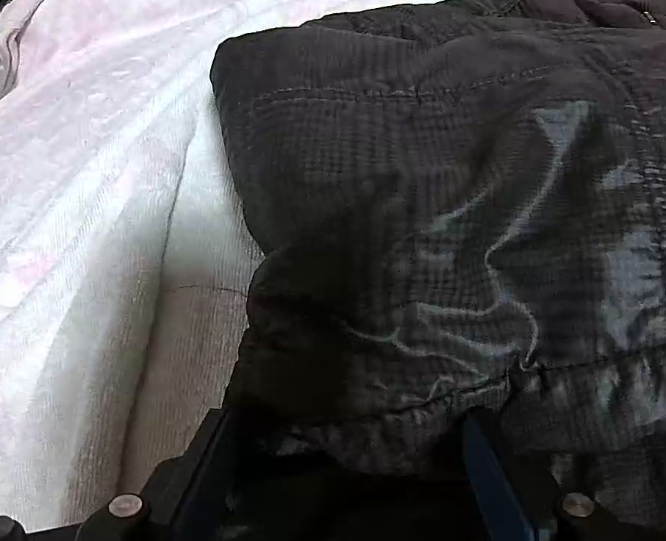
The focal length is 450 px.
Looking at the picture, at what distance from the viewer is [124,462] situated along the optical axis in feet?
0.426

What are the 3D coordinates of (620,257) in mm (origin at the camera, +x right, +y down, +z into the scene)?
(67, -4, 91)

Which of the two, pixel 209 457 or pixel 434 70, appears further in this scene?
pixel 434 70

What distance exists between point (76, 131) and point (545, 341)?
27.9 centimetres

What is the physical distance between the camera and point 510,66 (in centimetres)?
13.6

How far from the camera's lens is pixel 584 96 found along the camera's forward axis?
0.363 ft

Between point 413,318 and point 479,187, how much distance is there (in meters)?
0.037

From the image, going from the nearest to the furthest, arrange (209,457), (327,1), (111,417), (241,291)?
(209,457) < (111,417) < (241,291) < (327,1)

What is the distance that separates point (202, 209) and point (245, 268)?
0.123 ft

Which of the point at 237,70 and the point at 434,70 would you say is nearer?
the point at 434,70

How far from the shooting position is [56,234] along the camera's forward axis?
0.184 meters

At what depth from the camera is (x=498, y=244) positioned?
3.93 inches

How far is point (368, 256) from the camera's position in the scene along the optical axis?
0.106 meters

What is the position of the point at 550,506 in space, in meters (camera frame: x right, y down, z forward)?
(0.039, 0.042, 0.066)

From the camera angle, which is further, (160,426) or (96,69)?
(96,69)

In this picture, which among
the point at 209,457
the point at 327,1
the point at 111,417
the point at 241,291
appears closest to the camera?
the point at 209,457

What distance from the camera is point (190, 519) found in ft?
0.225

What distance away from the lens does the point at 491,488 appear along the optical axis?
7.8 cm

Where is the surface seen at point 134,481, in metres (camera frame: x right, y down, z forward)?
(-0.066, 0.068, 0.125)

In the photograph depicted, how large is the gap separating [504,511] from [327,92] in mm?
133

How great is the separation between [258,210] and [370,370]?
6.6 centimetres

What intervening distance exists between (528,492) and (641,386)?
41 mm

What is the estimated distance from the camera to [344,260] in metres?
0.109
